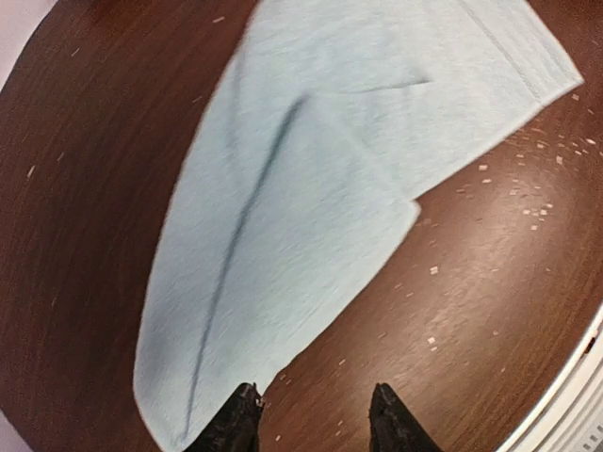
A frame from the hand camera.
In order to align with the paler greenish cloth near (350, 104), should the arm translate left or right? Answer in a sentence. Relative to the gripper, the paler greenish cloth near (350, 104) is on the right.
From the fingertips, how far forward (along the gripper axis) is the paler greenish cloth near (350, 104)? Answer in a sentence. Counting only the direction the gripper points, the paler greenish cloth near (350, 104) is ahead of the jaw tips by 166 millimeters.
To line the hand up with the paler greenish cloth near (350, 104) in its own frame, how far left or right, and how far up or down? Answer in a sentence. It's 26 millimeters right and 85 millimeters up in the gripper's frame.
